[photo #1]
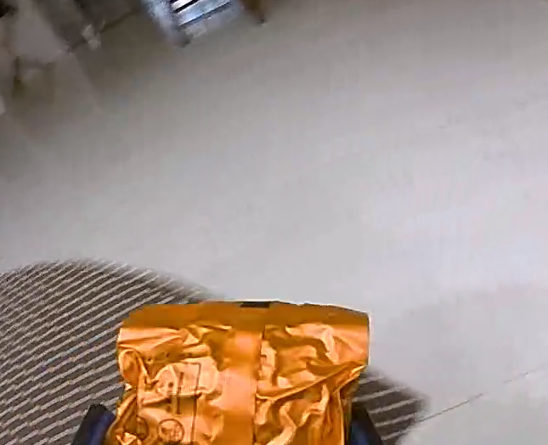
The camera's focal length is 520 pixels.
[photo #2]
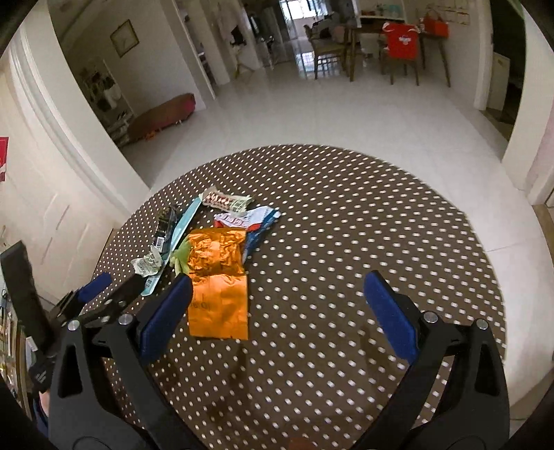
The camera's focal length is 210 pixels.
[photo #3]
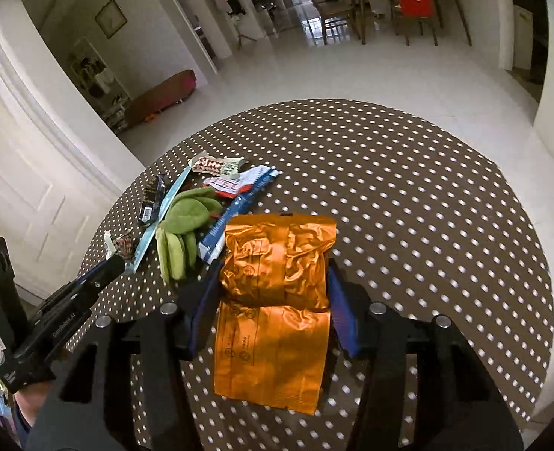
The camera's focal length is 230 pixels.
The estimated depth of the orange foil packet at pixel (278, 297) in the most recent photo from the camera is 0.11 m.
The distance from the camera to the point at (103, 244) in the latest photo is 0.28 m.
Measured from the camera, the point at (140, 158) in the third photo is 2.08 m away.
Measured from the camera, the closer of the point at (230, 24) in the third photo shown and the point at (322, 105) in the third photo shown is the point at (322, 105) in the third photo shown.
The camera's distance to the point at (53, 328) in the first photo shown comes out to 0.31 m.
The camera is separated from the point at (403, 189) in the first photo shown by 1.35 m.
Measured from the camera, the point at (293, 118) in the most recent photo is 0.24 m away.
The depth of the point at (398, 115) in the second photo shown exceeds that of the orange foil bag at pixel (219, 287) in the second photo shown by 1.31 m.
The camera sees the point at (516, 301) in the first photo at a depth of 0.99 m.
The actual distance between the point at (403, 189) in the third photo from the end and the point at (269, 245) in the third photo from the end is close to 0.38 m.
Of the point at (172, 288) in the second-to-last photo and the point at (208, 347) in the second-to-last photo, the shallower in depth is the point at (172, 288) in the second-to-last photo.
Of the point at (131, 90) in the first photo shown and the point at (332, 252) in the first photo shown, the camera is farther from the point at (131, 90) in the first photo shown.
